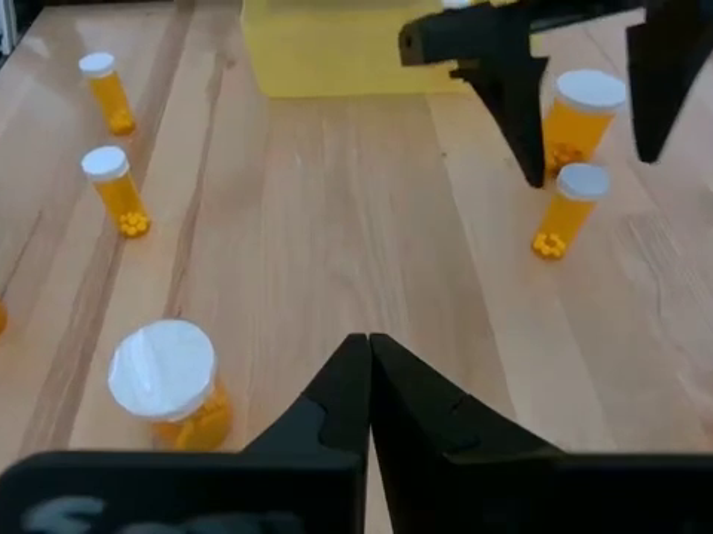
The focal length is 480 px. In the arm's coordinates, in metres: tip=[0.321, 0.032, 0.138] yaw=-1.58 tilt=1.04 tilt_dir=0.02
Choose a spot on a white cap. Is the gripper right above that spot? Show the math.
White cap: at (162, 370)
Going straight down, the gripper lands at: (359, 506)
Error right in the image ≈ -0.081 m
Error up in the image ≈ 0.038 m
Image right, in the arm's axes = (cos(yaw), sin(yaw)) = (cos(-1.58), sin(-1.58)) = (-0.009, -1.000)
Image up, in the arm's axes = (-sin(yaw), cos(yaw)) = (1.000, -0.009)
Move = error right × image right + error up × image up = -0.081 × (-0.009, -1.000) + 0.038 × (1.000, -0.009) = (0.039, 0.081) m
New position = tip + move = (0.321, 0.032) + (0.039, 0.081) = (0.360, 0.113) m
Length of the move = √(0.039² + 0.081²) = 0.090 m
Lined up (within 0.02 m)? 0.090 ≥ 0.02, so no
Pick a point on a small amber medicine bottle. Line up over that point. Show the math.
Small amber medicine bottle: at (97, 66)
Going straight down, the gripper lands at: (359, 506)
Error right in the image ≈ -0.186 m
Error up in the image ≈ 0.293 m
Image right, in the arm's axes = (cos(yaw), sin(yaw)) = (cos(-1.58), sin(-1.58)) = (-0.009, -1.000)
Image up, in the arm's axes = (-sin(yaw), cos(yaw)) = (1.000, -0.009)
Move = error right × image right + error up × image up = -0.186 × (-0.009, -1.000) + 0.293 × (1.000, -0.009) = (0.295, 0.183) m
New position = tip + move = (0.321, 0.032) + (0.295, 0.183) = (0.616, 0.215) m
Length of the move = √(0.295² + 0.183²) = 0.347 m
Lined up already (within 0.02 m)? 0.347 ≥ 0.02, so no
